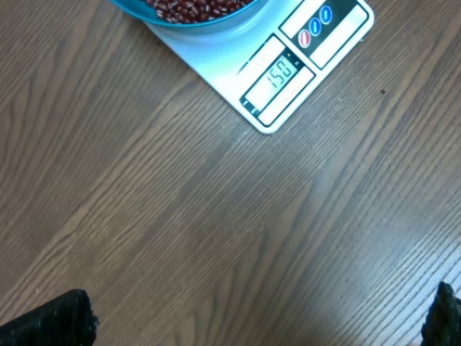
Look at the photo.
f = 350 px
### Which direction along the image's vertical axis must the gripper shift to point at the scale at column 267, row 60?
Camera frame says up.

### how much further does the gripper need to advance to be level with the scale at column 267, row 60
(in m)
That'd be 0.274 metres.

